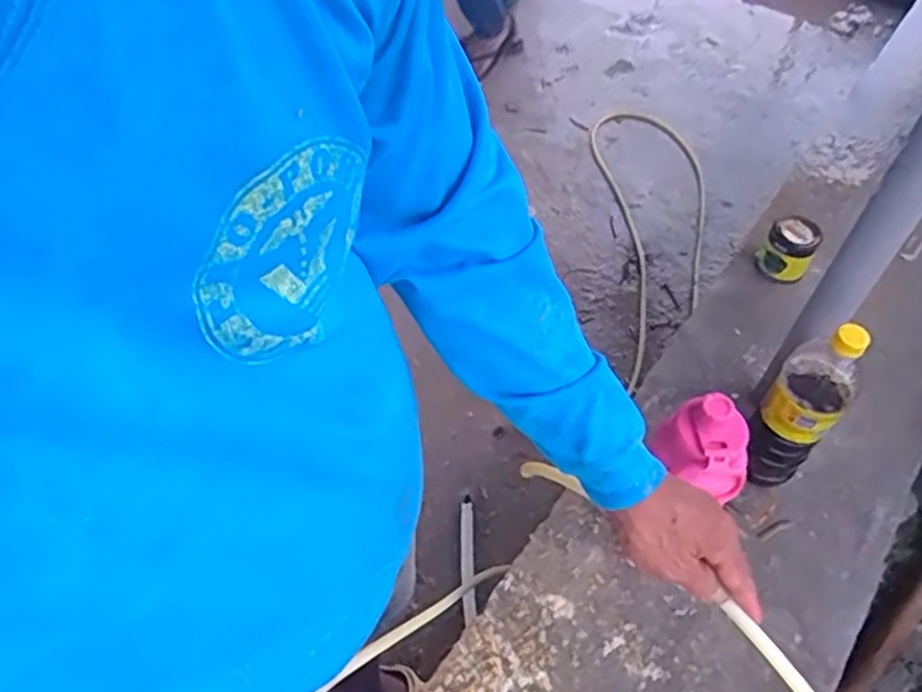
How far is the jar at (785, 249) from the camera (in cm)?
110.0
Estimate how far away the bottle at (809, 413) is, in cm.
81.9
